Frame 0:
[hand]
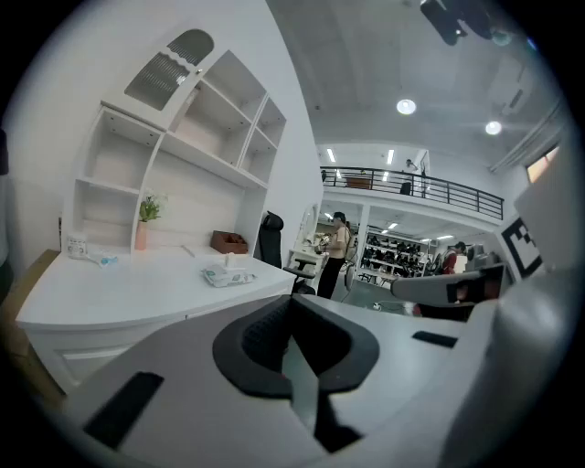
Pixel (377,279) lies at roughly 12.7 ft from the camera.
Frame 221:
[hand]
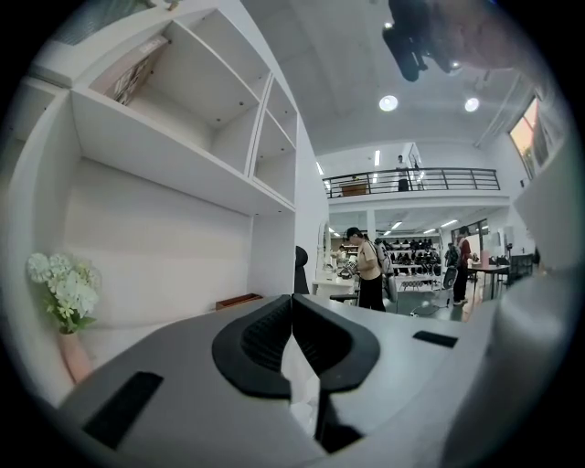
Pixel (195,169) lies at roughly 0.8 ft from the camera.
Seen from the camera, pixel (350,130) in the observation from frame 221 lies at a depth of 11.6 ft.
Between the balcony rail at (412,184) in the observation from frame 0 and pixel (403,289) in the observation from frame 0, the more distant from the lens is the balcony rail at (412,184) in the observation from frame 0.
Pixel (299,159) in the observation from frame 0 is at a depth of 5.4 ft.
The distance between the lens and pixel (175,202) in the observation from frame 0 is 2.1 ft.
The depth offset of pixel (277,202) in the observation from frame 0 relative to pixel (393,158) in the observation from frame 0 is -7.6 ft.
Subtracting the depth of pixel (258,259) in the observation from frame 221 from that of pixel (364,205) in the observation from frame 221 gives 10.3 ft.
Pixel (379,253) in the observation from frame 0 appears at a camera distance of 12.6 ft.
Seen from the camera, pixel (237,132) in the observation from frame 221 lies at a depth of 1.2 ft.
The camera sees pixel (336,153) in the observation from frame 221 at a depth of 14.0 ft.
